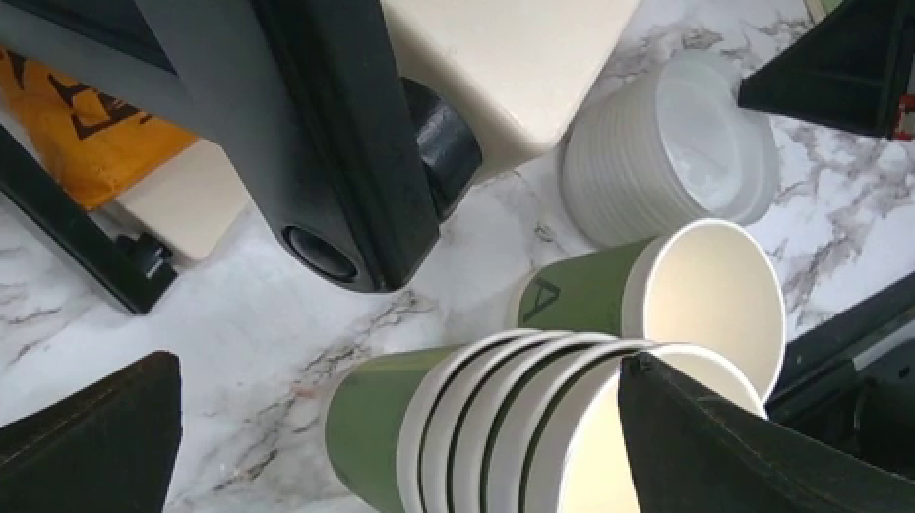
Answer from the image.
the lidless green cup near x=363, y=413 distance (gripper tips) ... 6.0 inches
